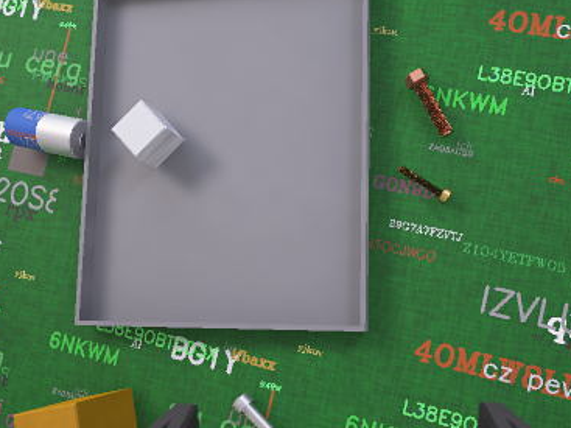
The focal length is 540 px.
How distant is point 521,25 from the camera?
1.062 ft

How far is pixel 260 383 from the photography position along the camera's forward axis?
12.89 inches

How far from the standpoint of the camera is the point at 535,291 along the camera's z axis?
29.5cm

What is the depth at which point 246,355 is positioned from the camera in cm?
33.3

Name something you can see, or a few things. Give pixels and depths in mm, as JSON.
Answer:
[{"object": "cube", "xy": [147, 134], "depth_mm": 343}, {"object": "tray", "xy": [241, 157], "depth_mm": 353}]

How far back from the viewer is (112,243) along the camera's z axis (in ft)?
1.20
